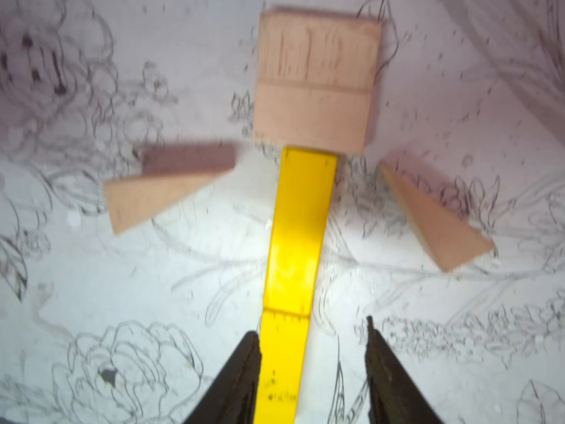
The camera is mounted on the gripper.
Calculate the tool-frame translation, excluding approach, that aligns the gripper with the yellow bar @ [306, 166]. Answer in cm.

left by 0.4 centimetres / up by 4.2 centimetres

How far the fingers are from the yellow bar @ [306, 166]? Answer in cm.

around 8.0 centimetres

